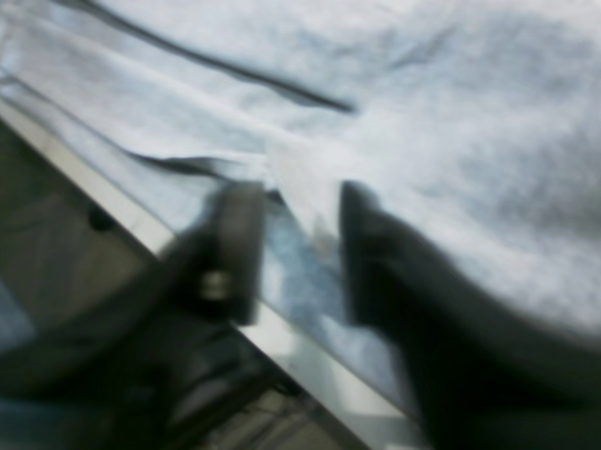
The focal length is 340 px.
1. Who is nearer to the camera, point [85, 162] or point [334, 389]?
point [334, 389]
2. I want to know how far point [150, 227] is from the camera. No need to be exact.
24 centimeters
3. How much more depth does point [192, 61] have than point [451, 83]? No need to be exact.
9 centimeters
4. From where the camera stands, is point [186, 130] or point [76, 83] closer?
point [186, 130]
